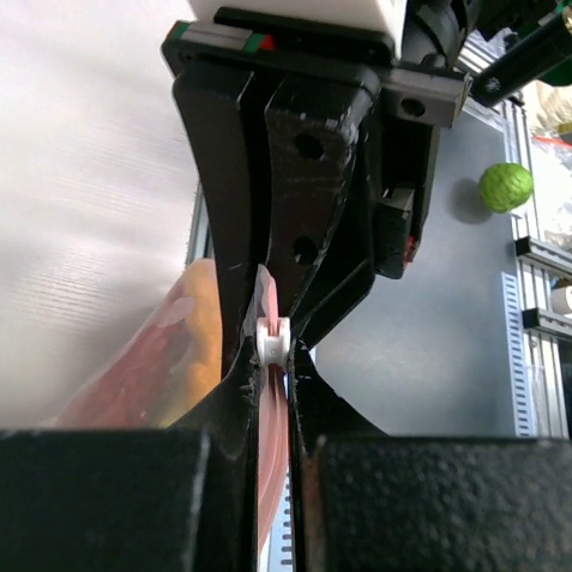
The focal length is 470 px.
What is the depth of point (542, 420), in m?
0.676
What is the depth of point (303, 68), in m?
0.107
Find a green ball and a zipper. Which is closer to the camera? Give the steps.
Green ball: pixel (506, 187), depth ≈ 68.5 cm
Zipper: pixel (272, 347), depth ≈ 13.1 cm
Comparison: 13.1 < 68.5
Closer to the camera: zipper
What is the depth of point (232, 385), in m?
0.103
